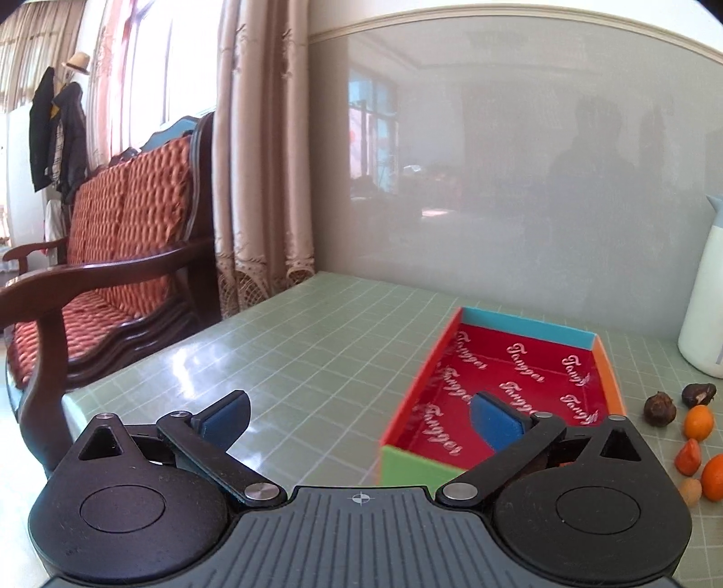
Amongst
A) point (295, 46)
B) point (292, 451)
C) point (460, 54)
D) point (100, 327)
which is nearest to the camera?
point (292, 451)

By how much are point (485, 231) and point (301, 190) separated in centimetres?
34.4

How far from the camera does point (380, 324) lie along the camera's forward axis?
17.36 inches

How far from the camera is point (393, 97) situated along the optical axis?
0.516 m

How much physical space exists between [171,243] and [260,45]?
47.2 cm

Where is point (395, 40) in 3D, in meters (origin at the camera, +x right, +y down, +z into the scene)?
(0.064, -0.501, 0.468)

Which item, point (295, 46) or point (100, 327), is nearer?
point (295, 46)

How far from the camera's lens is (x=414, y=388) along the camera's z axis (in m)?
0.227

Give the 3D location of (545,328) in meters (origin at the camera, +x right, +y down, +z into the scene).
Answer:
(0.195, 0.016, 0.319)

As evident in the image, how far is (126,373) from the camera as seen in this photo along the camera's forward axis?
0.305 m

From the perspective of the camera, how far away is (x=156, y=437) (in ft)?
0.262

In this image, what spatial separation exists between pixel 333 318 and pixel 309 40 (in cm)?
60.2

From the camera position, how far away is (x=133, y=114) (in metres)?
1.182

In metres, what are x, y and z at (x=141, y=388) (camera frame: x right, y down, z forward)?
(-0.224, 0.077, 0.287)

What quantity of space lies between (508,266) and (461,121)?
25.5cm

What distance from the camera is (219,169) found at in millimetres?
560

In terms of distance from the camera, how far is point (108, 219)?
0.931 meters

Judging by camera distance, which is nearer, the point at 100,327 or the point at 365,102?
the point at 365,102

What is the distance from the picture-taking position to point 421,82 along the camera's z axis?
481 millimetres

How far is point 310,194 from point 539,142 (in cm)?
42.6

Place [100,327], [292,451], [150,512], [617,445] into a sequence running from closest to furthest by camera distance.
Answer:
[150,512]
[617,445]
[292,451]
[100,327]

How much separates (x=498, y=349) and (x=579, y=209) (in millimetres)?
285

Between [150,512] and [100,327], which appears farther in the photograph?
[100,327]
